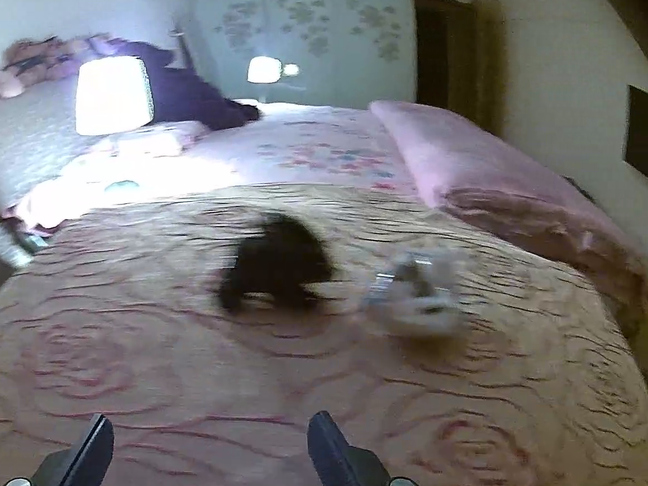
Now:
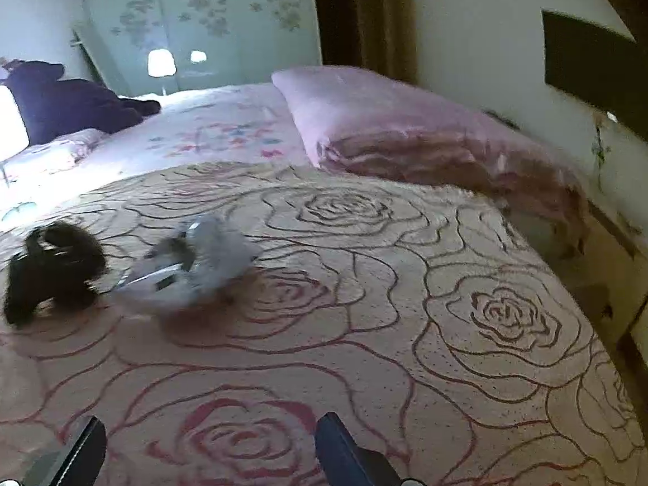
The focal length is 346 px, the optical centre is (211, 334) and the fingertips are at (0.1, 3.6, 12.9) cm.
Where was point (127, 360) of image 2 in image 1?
[379, 374]
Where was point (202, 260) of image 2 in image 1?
[446, 296]
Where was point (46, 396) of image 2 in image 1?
[293, 397]
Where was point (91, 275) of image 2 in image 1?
[314, 278]
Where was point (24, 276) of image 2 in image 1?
[262, 262]
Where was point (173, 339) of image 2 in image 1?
[413, 361]
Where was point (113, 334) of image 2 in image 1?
[358, 345]
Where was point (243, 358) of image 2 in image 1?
[464, 387]
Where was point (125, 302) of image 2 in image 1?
[374, 317]
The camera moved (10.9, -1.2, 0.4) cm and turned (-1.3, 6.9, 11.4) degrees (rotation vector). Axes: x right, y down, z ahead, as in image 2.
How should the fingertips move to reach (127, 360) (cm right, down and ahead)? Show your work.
In image 1: (379, 374)
Lens distortion: large, but it mostly cancels out here
Without the rotation = (379, 374) rotated by (1.3, -6.9, -11.4) degrees = (334, 336)
Disparity in x = 334 - 127 = 207 px
Pixels from centre = 334 - 211 = 123 px
Depth = (focal length × move right - pixels from centre × move ahead) / disparity = (346 × 10.9 - 123 × 0.4) / 207 = (3771.4 - 49.2) / 207 = 3722.2 / 207 = 18.0 cm
Right of the camera = (x - centre x) × depth / focal length = (127 - 211) × 18.0 / 346 = -4.4 cm
Down from the camera = (y - centre y) × depth / focal length = (360 - 334) × 18.0 / 346 = 1.4 cm
Offset = (right, down, depth) - fingertips = (-4.4, 1.4, 18.0) - (0.1, 3.6, 12.9) = (-4.5, -2.2, 5.1) cm
Would closing now pinch that exact spot? no
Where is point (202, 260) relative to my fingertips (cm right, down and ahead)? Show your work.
In image 1: (446, 296)
Lens distortion: too large to triangulate
Depth by eye ≈ 17.2 cm
Right of the camera = (x - centre x) × depth / focal length = (202 - 211) × 17.2 / 346 = -0.4 cm
Down from the camera = (y - centre y) × depth / focal length = (260 - 334) × 17.2 / 346 = -3.7 cm
Offset = (right, down, depth) - fingertips = (-0.4, -3.7, 17.2) - (0.1, 3.6, 12.9) = (-0.5, -7.3, 4.3) cm
Would closing now pinch that exact spot? no
